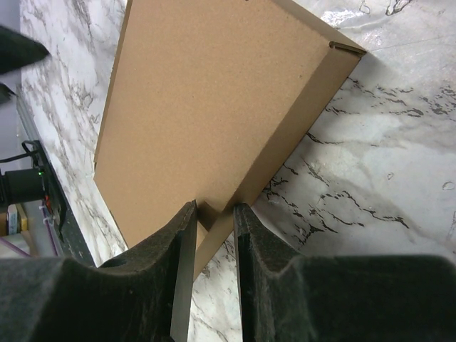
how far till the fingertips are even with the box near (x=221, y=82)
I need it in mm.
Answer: 29 millimetres
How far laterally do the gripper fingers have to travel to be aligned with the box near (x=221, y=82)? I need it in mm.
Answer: 4 millimetres to the right
